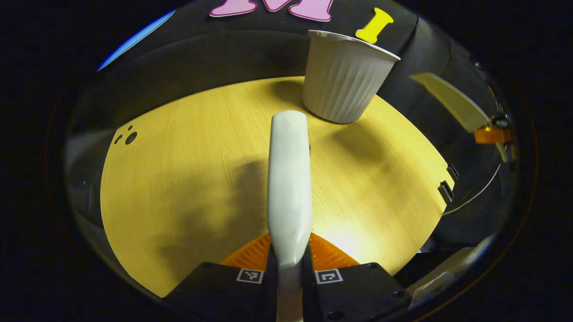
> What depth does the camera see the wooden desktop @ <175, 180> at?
19.6 cm
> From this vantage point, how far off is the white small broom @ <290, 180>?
10.9 cm
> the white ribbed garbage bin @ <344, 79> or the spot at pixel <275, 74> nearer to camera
the white ribbed garbage bin @ <344, 79>
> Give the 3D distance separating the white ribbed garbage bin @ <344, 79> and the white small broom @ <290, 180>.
23.9 cm
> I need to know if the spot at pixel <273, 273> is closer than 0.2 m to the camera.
yes
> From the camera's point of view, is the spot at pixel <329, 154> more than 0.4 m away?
no
